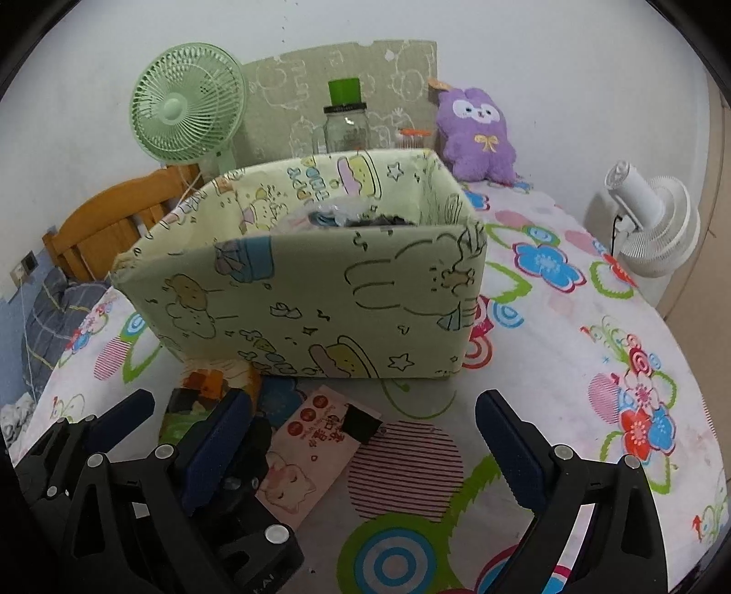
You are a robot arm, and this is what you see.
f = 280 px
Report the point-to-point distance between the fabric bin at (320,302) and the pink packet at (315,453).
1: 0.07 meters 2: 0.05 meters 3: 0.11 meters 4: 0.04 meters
1
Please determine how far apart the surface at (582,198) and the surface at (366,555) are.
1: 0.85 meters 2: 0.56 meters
1
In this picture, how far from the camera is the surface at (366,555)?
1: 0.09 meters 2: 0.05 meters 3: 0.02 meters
1
